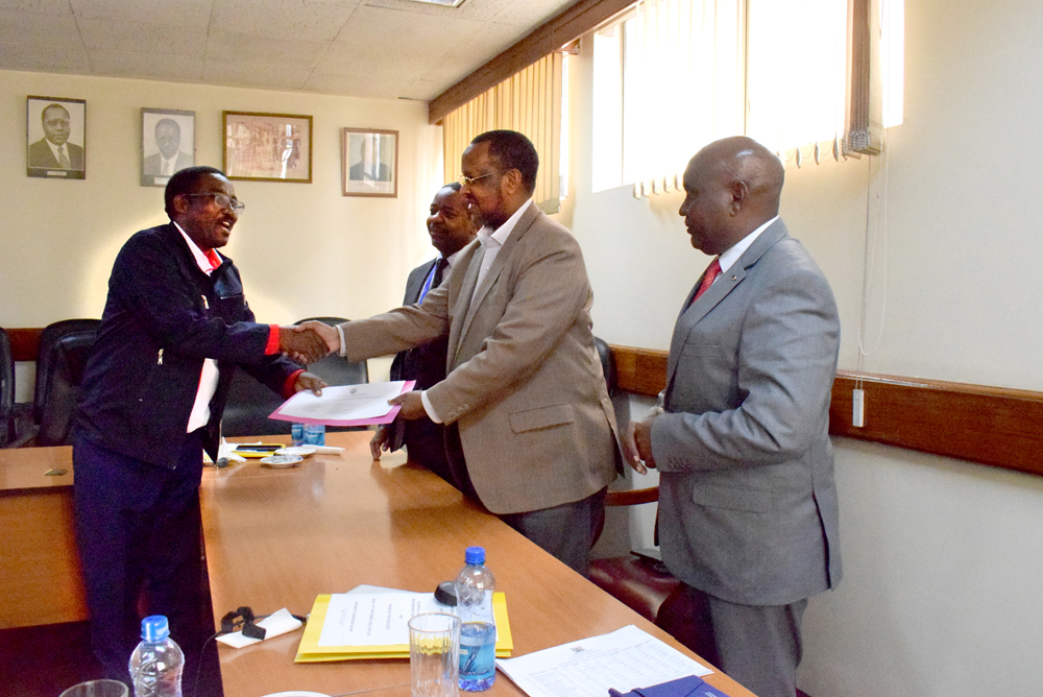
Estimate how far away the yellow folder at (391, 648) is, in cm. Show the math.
Endpoints: (305, 629), (509, 623)
Physical size ≈ 32.9 cm
Apparent size = √((509 - 305)² + (629 - 623)²) = 204 px
Focal length ≈ 780 px
Distance from the camera = focal length × physical size / apparent size = 780 × 32.9 / 204 = 125.8 cm
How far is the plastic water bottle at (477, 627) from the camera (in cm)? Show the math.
Endpoints: (474, 546), (476, 690)
Physical size ≈ 21.8 cm
Apparent size = √((476 - 474)² + (690 - 546)²) = 144 px
Distance from the camera = focal length × physical size / apparent size = 780 × 21.8 / 144 = 118.1 cm
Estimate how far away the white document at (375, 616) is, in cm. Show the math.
Endpoints: (327, 611), (449, 608)
Physical size ≈ 21.5 cm
Apparent size = √((449 - 327)² + (611 - 608)²) = 122 px
Distance from the camera = focal length × physical size / apparent size = 780 × 21.5 / 122 = 137.5 cm
